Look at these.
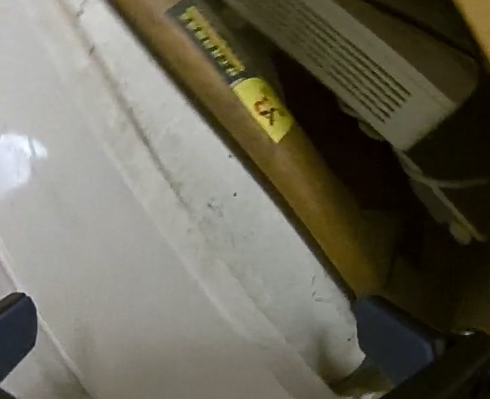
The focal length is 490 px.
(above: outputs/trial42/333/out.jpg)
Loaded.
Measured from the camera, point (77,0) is 17 centimeters away.
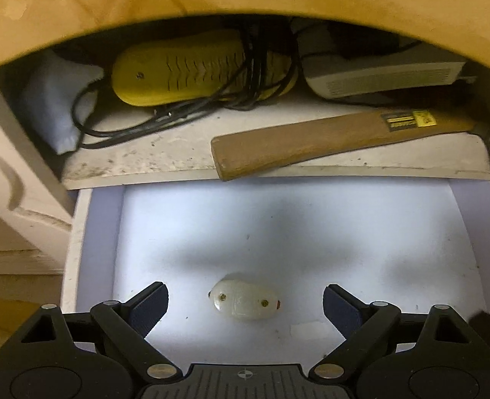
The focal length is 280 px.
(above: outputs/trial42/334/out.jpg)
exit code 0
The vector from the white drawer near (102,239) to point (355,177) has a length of 26 centimeters.
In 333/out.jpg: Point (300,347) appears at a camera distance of 19 centimeters.
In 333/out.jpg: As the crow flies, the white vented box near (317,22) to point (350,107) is 4 centimeters.
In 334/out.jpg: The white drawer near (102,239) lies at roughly 22 centimeters from the camera.
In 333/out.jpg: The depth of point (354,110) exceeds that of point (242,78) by 3 centimeters.
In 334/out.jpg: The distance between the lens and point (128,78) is 17 centimeters.
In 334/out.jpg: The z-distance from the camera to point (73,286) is 16 centimeters.
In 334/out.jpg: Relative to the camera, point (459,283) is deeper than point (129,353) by 18 centimeters.
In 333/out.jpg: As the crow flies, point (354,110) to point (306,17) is 5 centimeters.
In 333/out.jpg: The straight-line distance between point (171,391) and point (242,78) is 14 centimeters.
